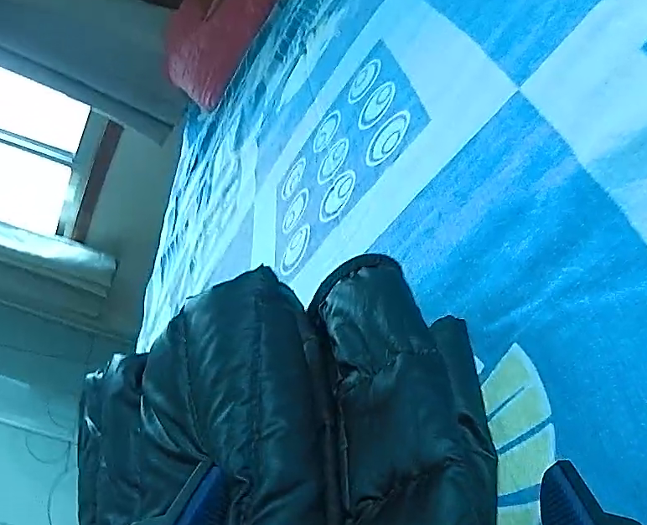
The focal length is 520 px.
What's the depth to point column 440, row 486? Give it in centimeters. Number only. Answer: 11.4
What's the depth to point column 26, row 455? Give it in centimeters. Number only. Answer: 190.1
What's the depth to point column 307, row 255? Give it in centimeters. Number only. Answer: 32.2
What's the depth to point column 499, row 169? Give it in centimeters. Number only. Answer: 18.6
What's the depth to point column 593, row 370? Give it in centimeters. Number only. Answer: 12.0
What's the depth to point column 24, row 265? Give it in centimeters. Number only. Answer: 201.3
